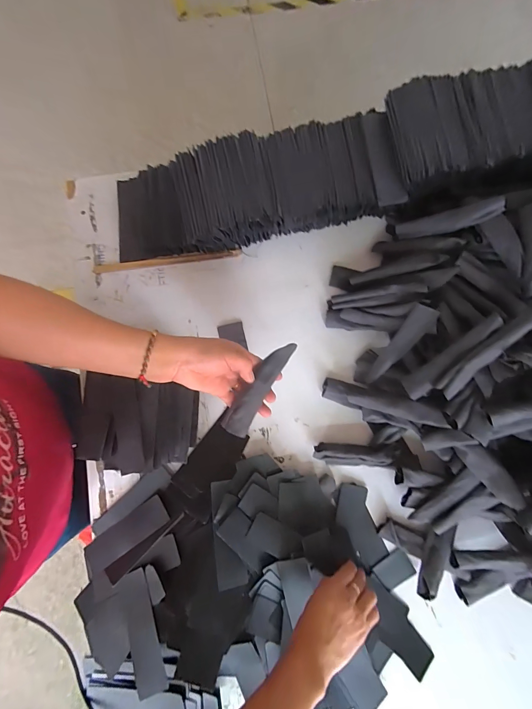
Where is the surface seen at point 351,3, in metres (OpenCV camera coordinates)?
(0.445, -1.829, 1.684)

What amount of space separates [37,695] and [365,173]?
1.833 m

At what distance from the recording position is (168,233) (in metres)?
0.551

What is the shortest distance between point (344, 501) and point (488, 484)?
21.2 cm

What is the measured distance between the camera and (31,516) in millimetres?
337

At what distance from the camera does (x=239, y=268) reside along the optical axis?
1.989ft

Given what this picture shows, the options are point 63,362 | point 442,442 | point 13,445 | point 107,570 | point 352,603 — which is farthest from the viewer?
point 107,570

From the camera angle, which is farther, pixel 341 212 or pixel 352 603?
pixel 341 212

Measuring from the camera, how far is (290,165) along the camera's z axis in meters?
0.542

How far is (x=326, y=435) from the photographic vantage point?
1.831 feet

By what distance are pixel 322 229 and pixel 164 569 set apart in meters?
0.635

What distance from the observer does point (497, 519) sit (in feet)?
1.635

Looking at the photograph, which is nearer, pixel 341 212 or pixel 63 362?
pixel 63 362

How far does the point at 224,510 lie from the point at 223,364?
24.9 centimetres

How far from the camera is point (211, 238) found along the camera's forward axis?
0.529 metres

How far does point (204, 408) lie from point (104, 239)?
0.374 m

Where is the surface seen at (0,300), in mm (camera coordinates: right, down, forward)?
(-259, -53, 317)

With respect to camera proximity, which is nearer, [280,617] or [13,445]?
[13,445]

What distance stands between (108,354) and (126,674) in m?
0.491

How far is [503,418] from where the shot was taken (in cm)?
41.8

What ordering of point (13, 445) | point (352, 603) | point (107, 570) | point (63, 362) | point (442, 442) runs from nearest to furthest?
point (13, 445) → point (63, 362) → point (352, 603) → point (442, 442) → point (107, 570)

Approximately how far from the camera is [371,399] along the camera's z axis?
1.696ft

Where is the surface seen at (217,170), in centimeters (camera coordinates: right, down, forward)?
(-8.2, -31.1, 54.7)
